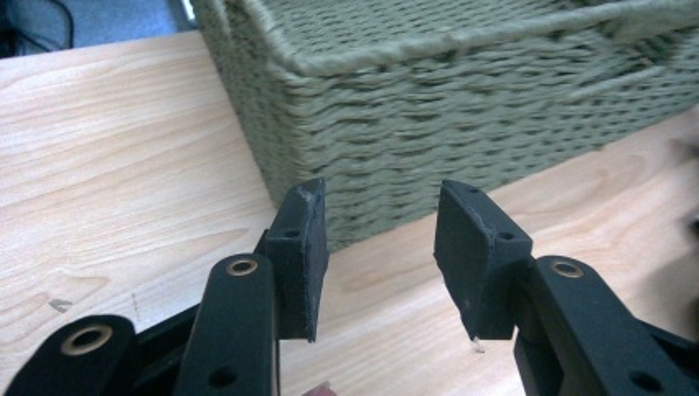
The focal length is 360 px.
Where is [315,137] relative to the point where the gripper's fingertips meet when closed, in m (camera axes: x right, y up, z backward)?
(-0.021, 0.028, -0.010)

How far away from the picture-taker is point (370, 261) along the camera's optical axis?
7.90 inches

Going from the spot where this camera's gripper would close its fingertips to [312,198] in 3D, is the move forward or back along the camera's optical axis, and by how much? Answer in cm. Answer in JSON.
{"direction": "back", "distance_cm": 2.2}

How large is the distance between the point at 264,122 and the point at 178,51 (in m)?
0.180

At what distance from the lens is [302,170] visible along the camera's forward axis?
0.134 metres

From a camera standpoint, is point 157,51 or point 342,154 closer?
point 342,154

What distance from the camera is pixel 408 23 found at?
33.2 cm

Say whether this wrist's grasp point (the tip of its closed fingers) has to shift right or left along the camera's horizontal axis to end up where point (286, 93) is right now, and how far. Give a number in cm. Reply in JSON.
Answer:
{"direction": "left", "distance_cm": 2.9}

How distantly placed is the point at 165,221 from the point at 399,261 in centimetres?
13.3

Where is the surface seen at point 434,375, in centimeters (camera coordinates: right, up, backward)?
(4.1, -8.5, -17.2)

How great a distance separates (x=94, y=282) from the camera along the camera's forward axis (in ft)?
0.581

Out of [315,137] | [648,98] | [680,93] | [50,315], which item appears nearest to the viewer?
[315,137]

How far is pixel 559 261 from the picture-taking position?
72 millimetres

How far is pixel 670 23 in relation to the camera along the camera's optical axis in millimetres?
174

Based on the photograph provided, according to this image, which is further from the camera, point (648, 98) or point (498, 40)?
point (648, 98)

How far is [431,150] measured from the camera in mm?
167

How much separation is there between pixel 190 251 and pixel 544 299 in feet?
0.575

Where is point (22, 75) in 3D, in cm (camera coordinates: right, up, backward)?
(-22.8, 8.6, -24.7)

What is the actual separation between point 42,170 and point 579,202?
34.0 cm

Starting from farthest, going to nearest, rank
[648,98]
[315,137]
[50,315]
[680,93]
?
[680,93], [648,98], [50,315], [315,137]

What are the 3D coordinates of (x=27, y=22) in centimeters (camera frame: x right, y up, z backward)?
(-109.2, 59.7, -120.8)

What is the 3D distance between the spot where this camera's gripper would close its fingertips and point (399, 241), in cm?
10.0

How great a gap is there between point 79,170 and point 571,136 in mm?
304

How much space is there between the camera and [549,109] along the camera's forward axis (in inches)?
7.45

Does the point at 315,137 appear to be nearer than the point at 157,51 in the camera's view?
Yes

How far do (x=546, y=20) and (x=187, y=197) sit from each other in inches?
7.75

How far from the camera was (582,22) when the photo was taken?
0.467ft
